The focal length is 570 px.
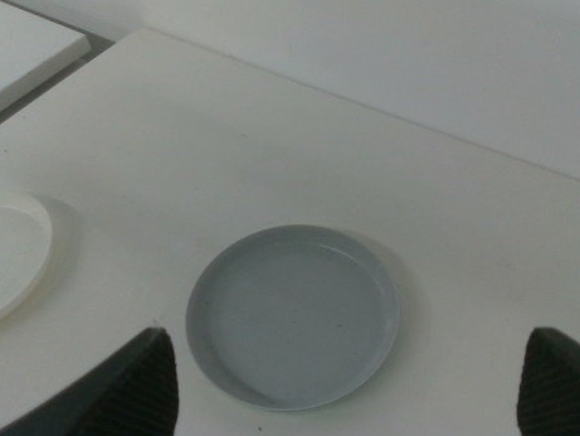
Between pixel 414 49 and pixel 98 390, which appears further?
pixel 414 49

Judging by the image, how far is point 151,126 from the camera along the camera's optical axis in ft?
2.310

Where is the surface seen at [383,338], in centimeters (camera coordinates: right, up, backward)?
(8.1, -10.5, -49.3)

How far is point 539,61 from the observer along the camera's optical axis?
0.524m

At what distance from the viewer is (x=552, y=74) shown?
1.725 ft

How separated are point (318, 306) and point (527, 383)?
41.0cm

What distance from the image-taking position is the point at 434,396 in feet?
1.514

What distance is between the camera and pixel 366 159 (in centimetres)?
63.0

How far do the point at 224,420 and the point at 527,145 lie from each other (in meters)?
0.416

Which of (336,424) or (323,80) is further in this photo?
(323,80)

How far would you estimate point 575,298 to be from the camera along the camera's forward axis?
1.671 ft

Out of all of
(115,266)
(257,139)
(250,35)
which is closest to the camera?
(115,266)

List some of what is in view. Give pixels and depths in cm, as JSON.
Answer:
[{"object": "grey bowl", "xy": [292, 314], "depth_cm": 51.6}]

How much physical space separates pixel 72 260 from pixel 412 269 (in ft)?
1.109

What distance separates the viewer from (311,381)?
1.558 ft

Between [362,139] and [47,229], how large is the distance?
35.4 cm

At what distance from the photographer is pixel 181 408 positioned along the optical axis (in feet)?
1.556

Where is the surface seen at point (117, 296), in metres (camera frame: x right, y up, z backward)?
(-0.164, -0.075, -0.553)
